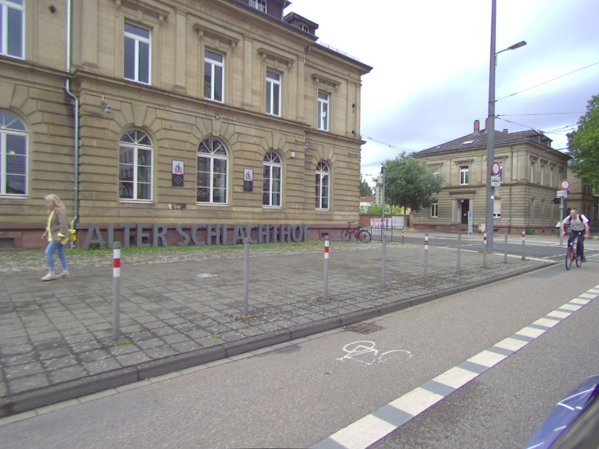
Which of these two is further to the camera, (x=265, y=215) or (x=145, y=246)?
(x=265, y=215)

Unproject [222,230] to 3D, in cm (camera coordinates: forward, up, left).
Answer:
(1552, -24, 326)

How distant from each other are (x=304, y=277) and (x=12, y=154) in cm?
1046

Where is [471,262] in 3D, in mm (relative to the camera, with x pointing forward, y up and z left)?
(12666, -1180, -5592)

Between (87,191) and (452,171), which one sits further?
(452,171)

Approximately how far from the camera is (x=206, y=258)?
1117cm

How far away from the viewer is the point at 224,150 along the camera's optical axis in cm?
1682

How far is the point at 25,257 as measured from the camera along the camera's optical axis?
9.88 m

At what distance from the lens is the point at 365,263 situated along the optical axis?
11432 millimetres

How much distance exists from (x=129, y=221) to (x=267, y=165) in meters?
7.27

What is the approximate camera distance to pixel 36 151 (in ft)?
38.3

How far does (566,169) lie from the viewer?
50.8 meters

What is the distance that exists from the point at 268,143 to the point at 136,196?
6692 mm

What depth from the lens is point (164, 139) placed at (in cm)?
1414

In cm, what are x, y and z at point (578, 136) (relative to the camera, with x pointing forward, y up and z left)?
(4851, 1047, -3418)

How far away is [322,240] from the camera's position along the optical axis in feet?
68.2

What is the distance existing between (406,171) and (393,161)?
2045 millimetres

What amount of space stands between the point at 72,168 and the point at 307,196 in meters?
11.4

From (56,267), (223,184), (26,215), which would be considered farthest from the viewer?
(223,184)

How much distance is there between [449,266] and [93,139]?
1230 cm

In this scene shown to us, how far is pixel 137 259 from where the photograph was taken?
1048cm

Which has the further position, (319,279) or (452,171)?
(452,171)

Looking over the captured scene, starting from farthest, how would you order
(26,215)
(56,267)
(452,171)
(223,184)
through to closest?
(452,171) > (223,184) > (26,215) > (56,267)
